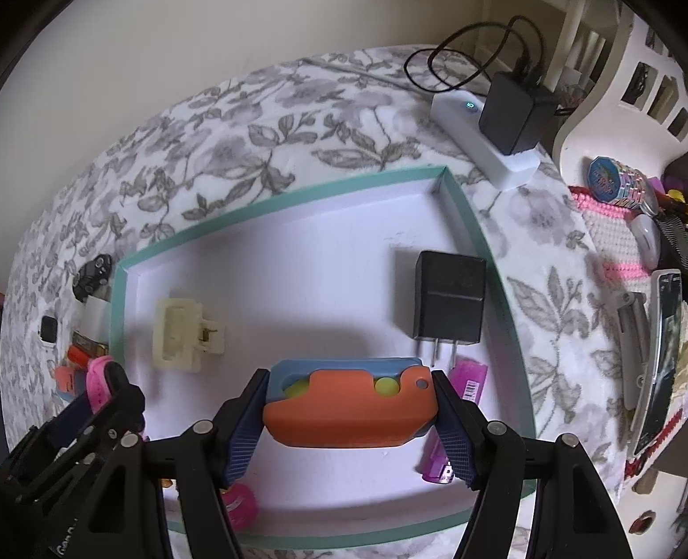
Q1. distance camera the white power strip seen at column 474, row 135
Answer in a sentence.
A1. Its depth is about 19.3 cm.

Q2. Between the black adapter seen at column 514, row 113 and pixel column 395, row 407, which is at greater depth? Tell me briefly.
A2. The black adapter seen at column 514, row 113, by depth.

Q3. What is the true 3D distance from the black adapter seen at column 514, row 113 to the white power strip seen at column 474, row 135? Tell me briefly.
A3. Around 5.3 cm.

Q4. distance from camera to pixel column 238, row 181? Tell me briefly.
A4. 23.0 cm.

Q5. From the camera's point of view, which is nearer: pixel column 427, row 418 or pixel column 400, row 128? Answer in a sentence.
A5. That would be pixel column 427, row 418.

Q6. 6 cm — is pixel column 293, row 405 closer than that to the camera?
A6. Nope.

Q7. How far is pixel column 510, row 373 from me, looking through this camera? Tell me briefly.
A7. Roughly 13.9 cm.

Q8. What is the depth value of pixel column 402, row 347? Tell me briefly.
A8. Around 16.5 cm.

